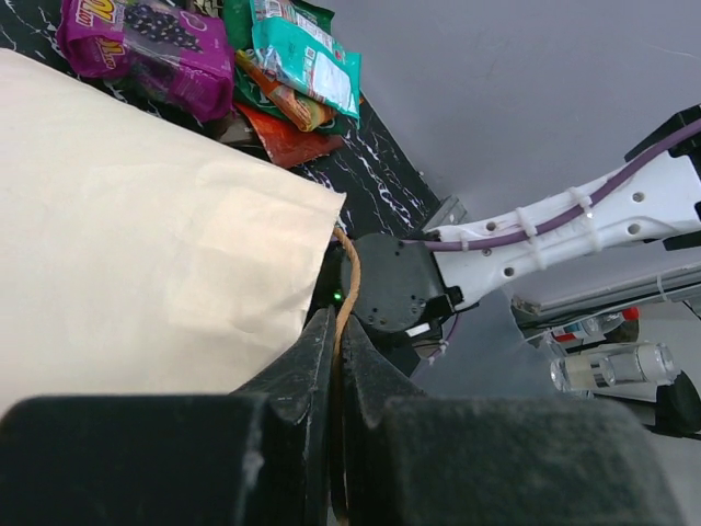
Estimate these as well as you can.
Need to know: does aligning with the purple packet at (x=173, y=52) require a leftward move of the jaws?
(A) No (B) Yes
(B) Yes
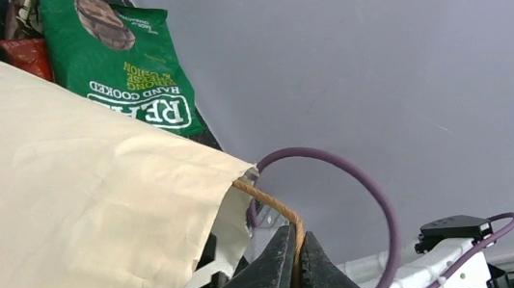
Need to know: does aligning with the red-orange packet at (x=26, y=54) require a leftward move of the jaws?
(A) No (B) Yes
(B) Yes
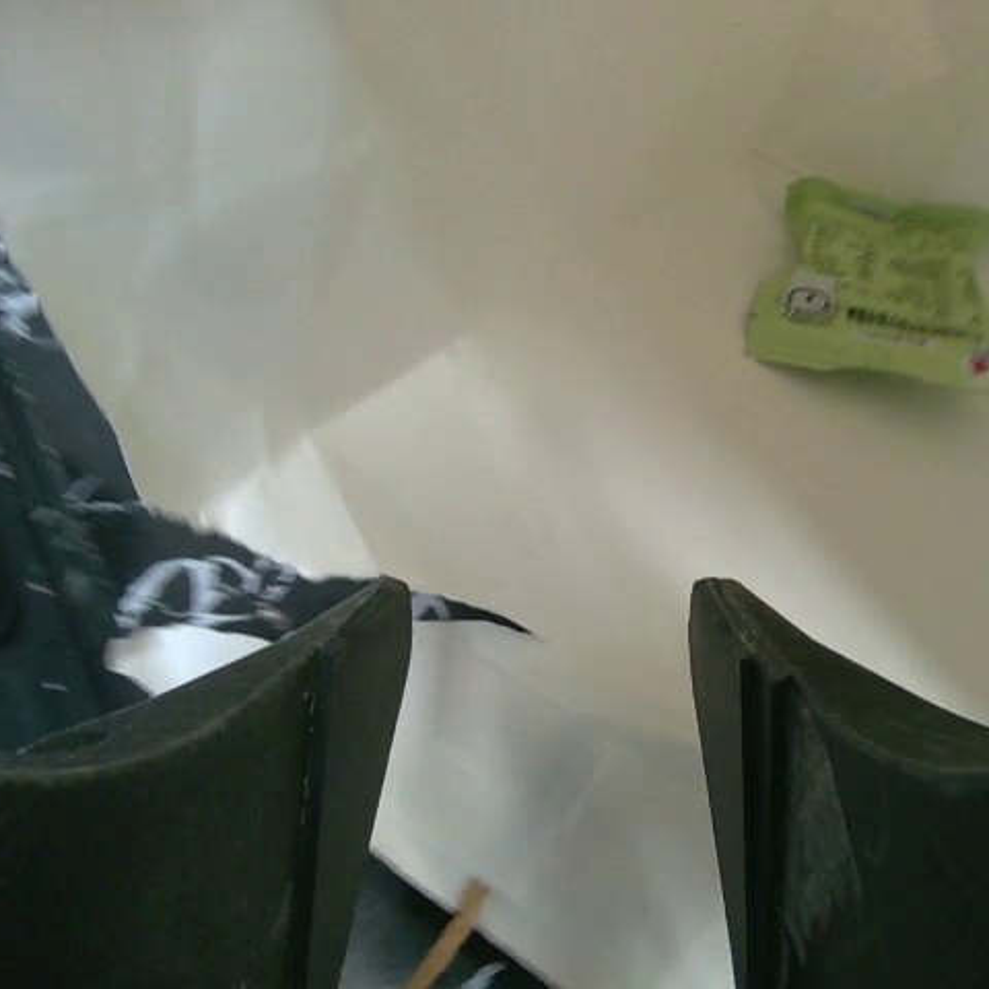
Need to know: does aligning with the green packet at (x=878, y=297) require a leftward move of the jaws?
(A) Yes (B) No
(B) No
